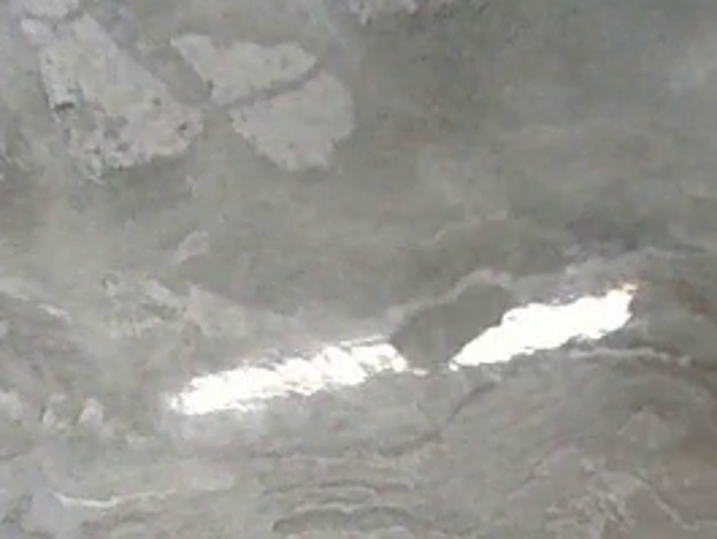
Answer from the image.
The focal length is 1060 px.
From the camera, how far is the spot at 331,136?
It's about 9.6 centimetres away.

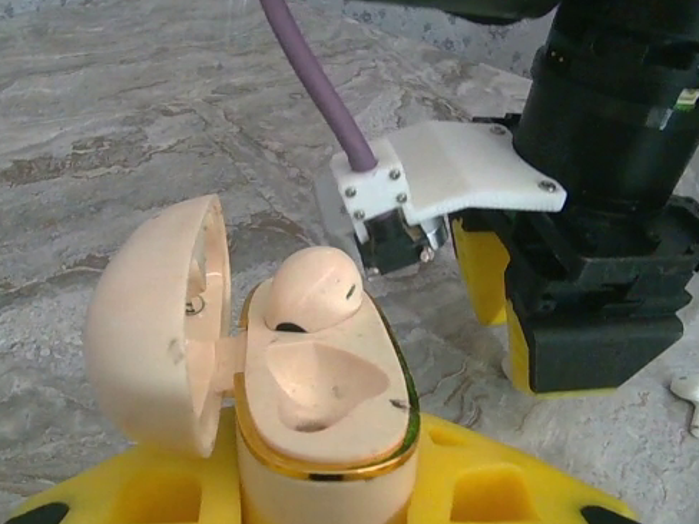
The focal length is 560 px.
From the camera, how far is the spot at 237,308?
It's about 26.8 centimetres away.

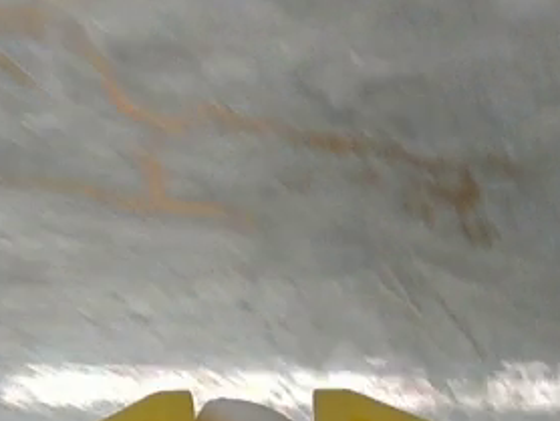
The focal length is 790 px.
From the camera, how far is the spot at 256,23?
It's about 12.3 centimetres away.

